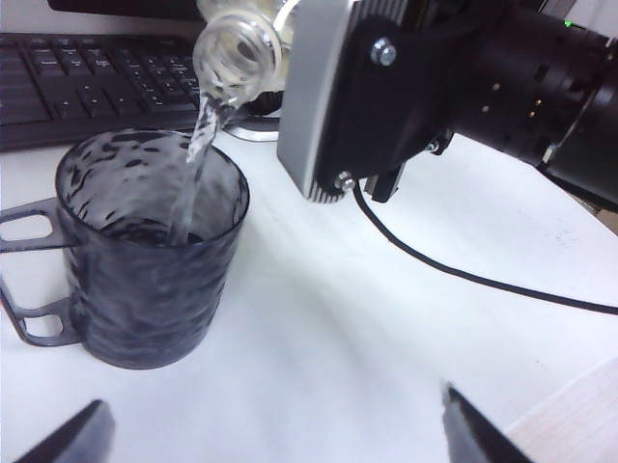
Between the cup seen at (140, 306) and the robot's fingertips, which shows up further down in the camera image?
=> the robot's fingertips
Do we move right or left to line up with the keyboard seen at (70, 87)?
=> left
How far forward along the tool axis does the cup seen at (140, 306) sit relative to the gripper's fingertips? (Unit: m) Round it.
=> 0.07 m
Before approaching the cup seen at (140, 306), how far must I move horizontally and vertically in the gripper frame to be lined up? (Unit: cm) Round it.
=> left by 6 cm and down by 3 cm
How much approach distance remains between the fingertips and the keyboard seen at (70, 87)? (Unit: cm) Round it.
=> 27 cm
